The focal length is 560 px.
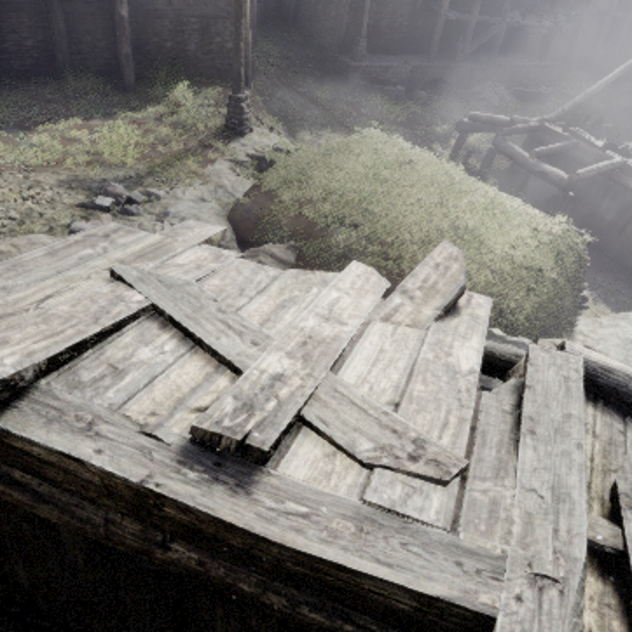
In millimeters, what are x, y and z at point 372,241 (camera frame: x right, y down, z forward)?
(1471, -1896, 14149)

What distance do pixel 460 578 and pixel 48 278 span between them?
3823 millimetres

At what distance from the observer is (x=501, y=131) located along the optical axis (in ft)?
77.2

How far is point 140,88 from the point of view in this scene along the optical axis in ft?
68.9

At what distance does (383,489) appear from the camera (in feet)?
9.89

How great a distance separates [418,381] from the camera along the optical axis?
4.01 meters

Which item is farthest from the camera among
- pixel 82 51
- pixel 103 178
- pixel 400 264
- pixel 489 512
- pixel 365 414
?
pixel 82 51

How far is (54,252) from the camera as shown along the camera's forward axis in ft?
16.8

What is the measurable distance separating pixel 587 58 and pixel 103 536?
46275 mm

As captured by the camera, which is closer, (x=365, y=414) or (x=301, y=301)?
(x=365, y=414)

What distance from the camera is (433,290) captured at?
5089mm

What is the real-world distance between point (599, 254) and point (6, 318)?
22762mm

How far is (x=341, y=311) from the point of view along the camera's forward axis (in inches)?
188

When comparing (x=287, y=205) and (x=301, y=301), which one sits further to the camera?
(x=287, y=205)

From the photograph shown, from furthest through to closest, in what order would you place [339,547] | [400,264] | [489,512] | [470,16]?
[470,16], [400,264], [489,512], [339,547]

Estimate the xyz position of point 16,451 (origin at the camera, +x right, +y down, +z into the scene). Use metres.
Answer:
(-1.70, 0.77, 3.30)

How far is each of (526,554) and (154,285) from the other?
333cm

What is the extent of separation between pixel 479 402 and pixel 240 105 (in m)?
16.6

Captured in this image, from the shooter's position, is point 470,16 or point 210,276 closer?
point 210,276

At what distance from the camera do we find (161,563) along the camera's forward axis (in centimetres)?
325

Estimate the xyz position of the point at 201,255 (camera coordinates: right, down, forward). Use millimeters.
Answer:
(-1109, -593, 5536)

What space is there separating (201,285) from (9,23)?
2051 cm

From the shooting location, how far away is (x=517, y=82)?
34660mm
